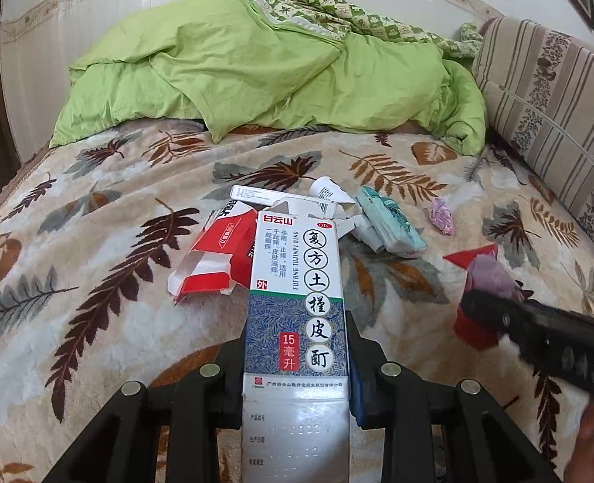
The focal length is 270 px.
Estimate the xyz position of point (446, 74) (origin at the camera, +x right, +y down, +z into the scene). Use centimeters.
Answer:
(38.6, -44.0, 52.0)

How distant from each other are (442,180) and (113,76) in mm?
659

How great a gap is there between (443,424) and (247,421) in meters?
0.063

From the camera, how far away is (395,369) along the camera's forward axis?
0.075 m

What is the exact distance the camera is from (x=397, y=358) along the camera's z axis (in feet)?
0.534

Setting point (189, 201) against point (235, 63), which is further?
point (235, 63)

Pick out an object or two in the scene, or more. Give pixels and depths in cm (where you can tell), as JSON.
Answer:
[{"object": "small pink wrapper", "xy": [442, 216], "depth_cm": 27.6}, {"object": "teal packet", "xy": [389, 225], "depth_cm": 22.3}, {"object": "rumpled green duvet", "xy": [259, 73], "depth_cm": 41.0}, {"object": "striped cushion", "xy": [564, 103]}, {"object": "cream blanket", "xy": [84, 308], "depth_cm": 16.4}]

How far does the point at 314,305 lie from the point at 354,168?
12.65 inches

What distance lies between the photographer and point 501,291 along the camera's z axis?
0.404ft

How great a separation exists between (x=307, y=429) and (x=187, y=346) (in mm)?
121

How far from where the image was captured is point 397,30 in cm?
53.0

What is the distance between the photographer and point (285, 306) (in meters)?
0.090

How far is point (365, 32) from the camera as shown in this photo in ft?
1.878

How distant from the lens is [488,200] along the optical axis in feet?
1.097

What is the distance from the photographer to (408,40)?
1.782 feet

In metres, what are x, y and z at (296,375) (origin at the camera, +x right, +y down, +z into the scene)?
(0.000, 0.042, 0.076)

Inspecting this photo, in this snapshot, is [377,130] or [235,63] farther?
[377,130]

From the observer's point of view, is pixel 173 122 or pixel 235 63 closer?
pixel 235 63
